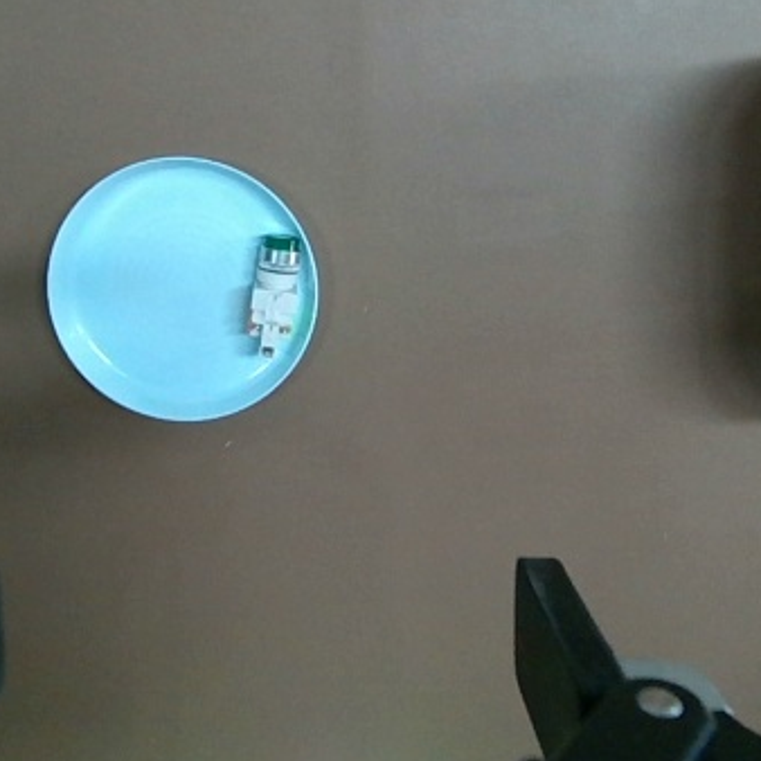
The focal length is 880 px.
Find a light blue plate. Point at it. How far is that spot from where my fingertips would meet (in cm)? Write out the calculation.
Where the fingertips would meet: pixel (263, 582), depth: about 16.4 cm
Light blue plate: pixel (154, 255), depth: about 60.4 cm
Forward = object depth - fingertip depth = 60.4 - 16.4 = 44.0 cm
Right of the fingertips: about -10.3 cm
Down from the fingertips: about -6.0 cm
Distance = sqrt(forward^2 + right^2 + down^2) = sqrt(44.0^2 + (-10.3)^2 + (-6.0)^2) = 45.6 cm
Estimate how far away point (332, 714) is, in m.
0.673
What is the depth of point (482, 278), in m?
0.611
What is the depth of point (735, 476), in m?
0.636
